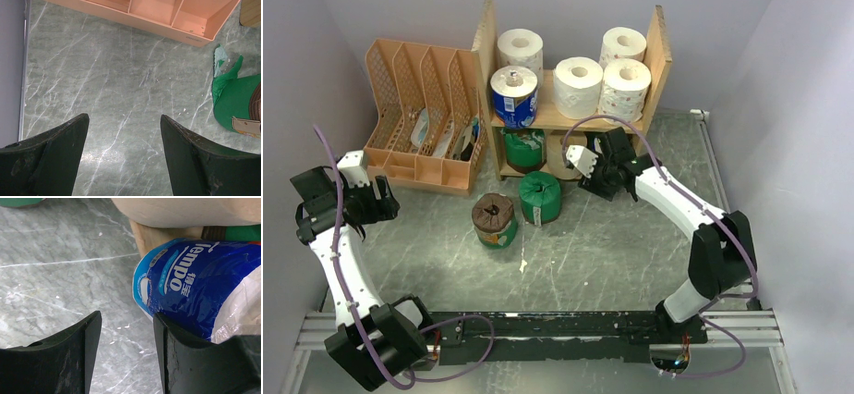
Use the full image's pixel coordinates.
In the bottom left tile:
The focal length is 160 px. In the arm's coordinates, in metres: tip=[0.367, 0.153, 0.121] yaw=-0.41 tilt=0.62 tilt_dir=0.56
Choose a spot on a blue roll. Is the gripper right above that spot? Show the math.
Blue roll: pixel (195, 280)
Where the gripper would land: (104, 279)
Offset right in the image ~ 0.033 m
Offset up in the image ~ 0.039 m
Image right, in the arm's axes = (cos(yaw), sin(yaw)) = (cos(-0.41), sin(-0.41)) = (0.917, -0.399)
Image up, in the arm's axes = (-sin(yaw), cos(yaw)) = (0.399, 0.917)
Move = offset right * image right + offset up * image up = 0.033 * (0.917, -0.399) + 0.039 * (0.399, 0.917) = (0.046, 0.023) m
Goal = tip + move = (0.367, 0.153) + (0.046, 0.023) = (0.413, 0.176) m
Distance to move = sqrt(0.046**2 + 0.023**2) = 0.051 m
Lined up (within 0.02 m)? 0.051 >= 0.02, so no
